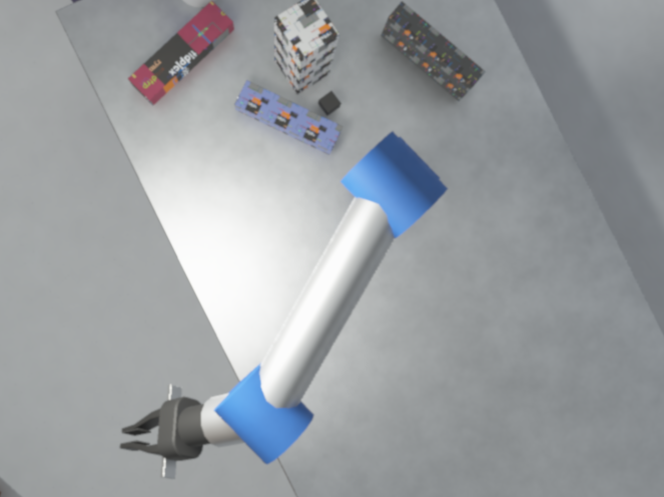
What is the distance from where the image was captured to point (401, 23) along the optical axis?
3.786 feet

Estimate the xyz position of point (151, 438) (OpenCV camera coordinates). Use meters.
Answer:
(-0.510, 0.538, 2.015)

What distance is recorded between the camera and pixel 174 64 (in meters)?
1.17

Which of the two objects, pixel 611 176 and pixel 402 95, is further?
pixel 611 176

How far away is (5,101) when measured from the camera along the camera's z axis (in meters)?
2.04

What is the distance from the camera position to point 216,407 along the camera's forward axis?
0.81 m

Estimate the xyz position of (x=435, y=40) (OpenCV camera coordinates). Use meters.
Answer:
(0.165, -0.334, 1.157)

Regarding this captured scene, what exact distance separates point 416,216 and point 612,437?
0.73m

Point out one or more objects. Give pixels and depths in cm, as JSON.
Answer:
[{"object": "box", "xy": [431, 51], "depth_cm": 115.5}, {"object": "cube", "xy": [328, 103], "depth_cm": 120.0}]

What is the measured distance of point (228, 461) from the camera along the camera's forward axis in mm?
2028

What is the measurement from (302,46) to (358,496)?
0.73 metres

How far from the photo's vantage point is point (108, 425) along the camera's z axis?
6.588ft

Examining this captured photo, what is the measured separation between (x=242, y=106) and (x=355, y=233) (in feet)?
1.66

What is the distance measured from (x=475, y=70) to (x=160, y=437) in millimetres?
738

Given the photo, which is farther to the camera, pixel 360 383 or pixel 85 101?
pixel 85 101

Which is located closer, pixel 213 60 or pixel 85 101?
pixel 213 60

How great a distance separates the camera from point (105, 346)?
2.02 metres

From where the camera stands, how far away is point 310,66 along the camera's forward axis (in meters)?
1.10
